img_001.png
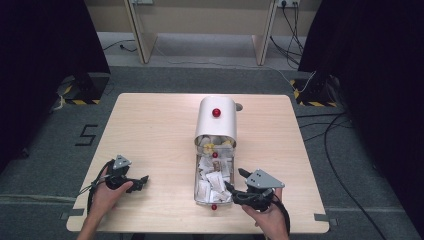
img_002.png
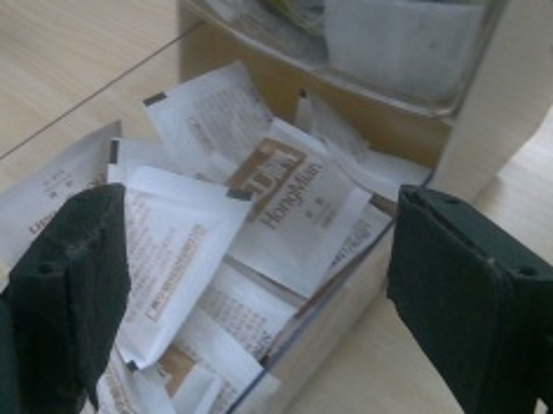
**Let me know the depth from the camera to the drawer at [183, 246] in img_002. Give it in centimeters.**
16.5 centimeters

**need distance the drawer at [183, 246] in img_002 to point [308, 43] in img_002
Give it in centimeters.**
7.5 centimeters

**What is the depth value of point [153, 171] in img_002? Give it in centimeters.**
18.1 centimeters

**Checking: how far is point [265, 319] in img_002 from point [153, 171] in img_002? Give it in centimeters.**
6.6 centimeters

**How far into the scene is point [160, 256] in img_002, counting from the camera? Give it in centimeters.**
16.4 centimeters

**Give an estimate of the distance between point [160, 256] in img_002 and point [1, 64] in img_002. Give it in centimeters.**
25.3 centimeters

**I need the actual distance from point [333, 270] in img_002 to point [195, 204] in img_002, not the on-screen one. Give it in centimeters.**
5.2 centimeters

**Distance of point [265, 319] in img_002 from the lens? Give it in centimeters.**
16.5 centimeters

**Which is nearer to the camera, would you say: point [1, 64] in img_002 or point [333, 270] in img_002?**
point [333, 270] in img_002

